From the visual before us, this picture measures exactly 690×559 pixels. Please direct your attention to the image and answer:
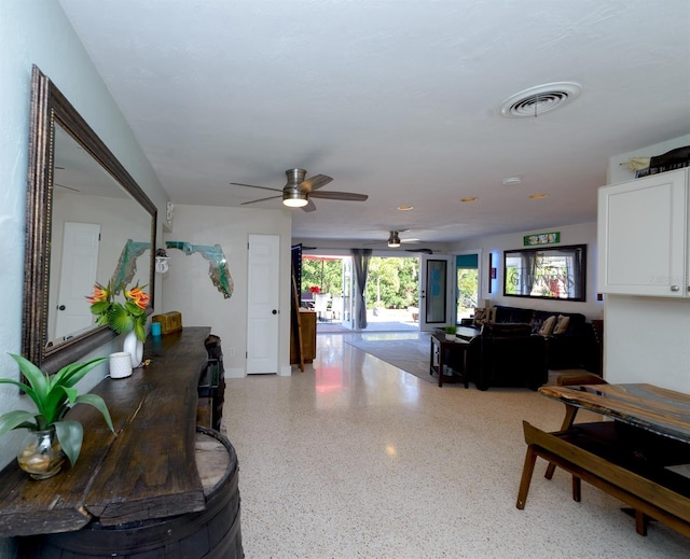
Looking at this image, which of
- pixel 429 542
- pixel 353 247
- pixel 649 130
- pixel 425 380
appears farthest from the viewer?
pixel 353 247

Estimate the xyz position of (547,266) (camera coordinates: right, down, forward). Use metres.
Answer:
(3.89, -0.25, 7.32)

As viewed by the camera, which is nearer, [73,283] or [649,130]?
[73,283]

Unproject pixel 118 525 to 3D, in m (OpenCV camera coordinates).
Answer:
(-0.52, 0.56, 0.87)

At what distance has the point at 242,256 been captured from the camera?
17.3ft

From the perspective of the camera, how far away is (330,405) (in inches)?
165

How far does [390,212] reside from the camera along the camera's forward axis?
5.60 m

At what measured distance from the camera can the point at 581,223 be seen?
258 inches

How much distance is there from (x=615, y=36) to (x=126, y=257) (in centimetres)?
275

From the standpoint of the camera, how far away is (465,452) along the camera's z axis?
3.07 meters

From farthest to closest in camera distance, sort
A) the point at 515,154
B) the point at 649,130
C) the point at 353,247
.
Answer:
1. the point at 353,247
2. the point at 515,154
3. the point at 649,130

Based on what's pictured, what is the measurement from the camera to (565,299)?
6.96m

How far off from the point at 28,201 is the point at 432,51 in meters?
1.57

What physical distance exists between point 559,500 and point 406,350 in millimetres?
5080

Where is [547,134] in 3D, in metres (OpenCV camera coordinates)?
(1.34, -0.96, 2.52)

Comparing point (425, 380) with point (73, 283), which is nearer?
point (73, 283)

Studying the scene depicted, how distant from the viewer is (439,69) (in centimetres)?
175

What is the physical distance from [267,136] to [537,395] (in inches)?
170

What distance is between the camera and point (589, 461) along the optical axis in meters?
1.90

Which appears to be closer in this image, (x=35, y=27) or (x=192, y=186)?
(x=35, y=27)

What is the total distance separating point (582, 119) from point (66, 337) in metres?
2.87

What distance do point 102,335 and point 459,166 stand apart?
2.87m

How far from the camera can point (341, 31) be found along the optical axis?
58.9 inches
